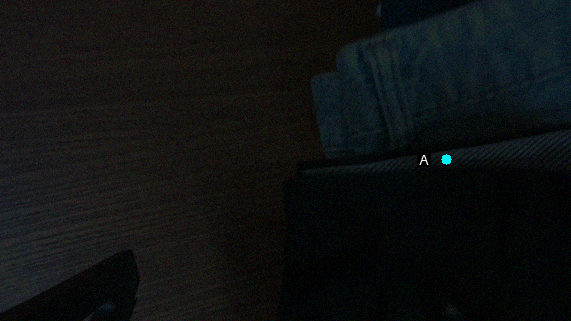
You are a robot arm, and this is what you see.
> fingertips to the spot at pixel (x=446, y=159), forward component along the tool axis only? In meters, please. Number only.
0.039
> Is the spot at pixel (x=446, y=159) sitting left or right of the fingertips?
right
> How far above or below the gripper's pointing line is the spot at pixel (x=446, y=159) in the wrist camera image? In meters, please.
0.021 up
